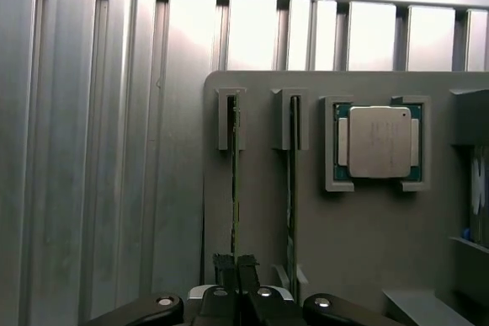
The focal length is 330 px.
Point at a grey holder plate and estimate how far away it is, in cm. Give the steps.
Pixel: (369, 239)
Opposite edges: (204, 189), (467, 191)
Size in the image = sqrt((467 - 204)**2 + (191 - 189)**2) = 263 px
Real size ~ 16.9 cm
Depth = focal length * real size / size in the image = 330 * 16.9 / 263 = 21.2 cm
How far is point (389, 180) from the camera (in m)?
0.210
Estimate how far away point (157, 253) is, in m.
0.216
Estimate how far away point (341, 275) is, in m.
0.210
